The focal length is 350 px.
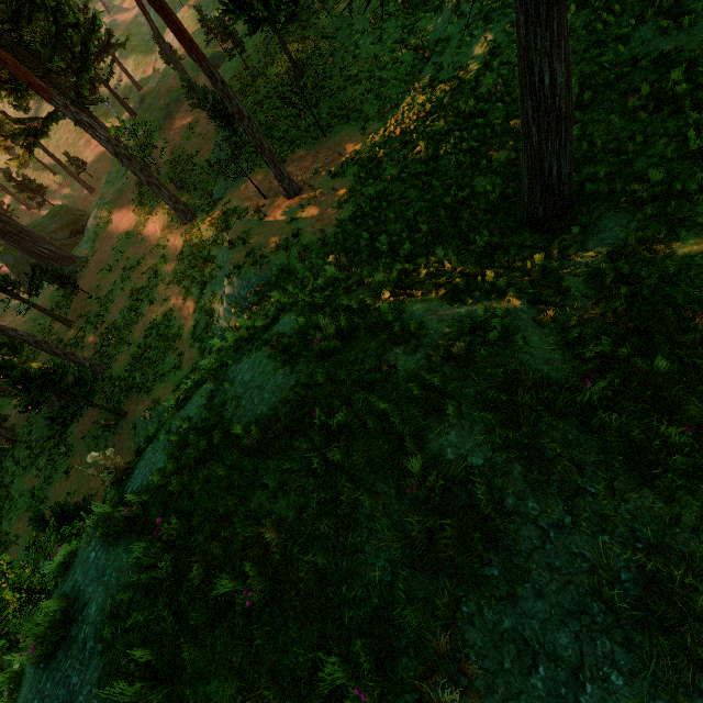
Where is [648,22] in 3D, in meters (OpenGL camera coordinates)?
(7.05, 7.80, -8.34)

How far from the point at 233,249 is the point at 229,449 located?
13.2 meters

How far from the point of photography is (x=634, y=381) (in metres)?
3.88

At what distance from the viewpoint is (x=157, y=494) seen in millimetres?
4906

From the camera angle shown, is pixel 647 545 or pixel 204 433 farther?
pixel 204 433

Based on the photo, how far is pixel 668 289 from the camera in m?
5.30

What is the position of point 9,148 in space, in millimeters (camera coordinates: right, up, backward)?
(-45660, 27044, -46906)

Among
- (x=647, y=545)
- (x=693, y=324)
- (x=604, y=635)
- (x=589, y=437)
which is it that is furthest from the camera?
(x=693, y=324)

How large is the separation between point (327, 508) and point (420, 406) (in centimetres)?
150

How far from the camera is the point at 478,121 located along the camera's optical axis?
35.3ft

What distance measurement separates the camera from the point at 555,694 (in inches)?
92.4

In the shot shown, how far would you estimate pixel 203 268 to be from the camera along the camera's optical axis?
20781mm

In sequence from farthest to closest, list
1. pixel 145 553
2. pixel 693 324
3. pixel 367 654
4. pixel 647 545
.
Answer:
pixel 693 324
pixel 145 553
pixel 367 654
pixel 647 545

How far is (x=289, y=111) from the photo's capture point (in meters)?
21.0

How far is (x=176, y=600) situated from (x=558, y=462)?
13.7 feet

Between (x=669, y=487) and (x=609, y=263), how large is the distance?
186 inches

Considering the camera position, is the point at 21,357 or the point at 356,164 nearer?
the point at 356,164

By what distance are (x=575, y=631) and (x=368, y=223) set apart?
11.9m

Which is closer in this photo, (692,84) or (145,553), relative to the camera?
(145,553)

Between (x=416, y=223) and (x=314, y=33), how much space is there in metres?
19.3

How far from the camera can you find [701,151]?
659cm

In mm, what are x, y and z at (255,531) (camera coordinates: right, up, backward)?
(-1051, -1964, -3844)

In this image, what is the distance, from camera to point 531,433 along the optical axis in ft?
11.4
